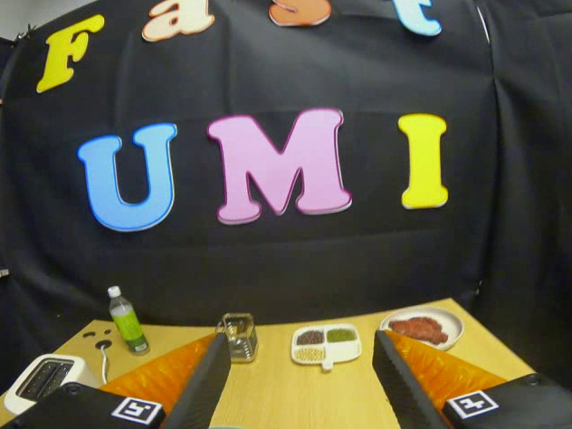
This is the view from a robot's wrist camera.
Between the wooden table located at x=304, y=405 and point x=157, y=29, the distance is 119.9 cm.
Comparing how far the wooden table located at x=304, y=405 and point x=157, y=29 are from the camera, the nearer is the wooden table located at x=304, y=405.
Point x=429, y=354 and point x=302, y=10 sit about 99.9 cm from each other.
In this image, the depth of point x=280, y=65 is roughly 72.8 cm.
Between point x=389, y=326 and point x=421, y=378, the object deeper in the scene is point x=389, y=326.
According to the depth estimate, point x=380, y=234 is 79.6 cm from the camera.
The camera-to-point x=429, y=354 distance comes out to 10.3 cm.
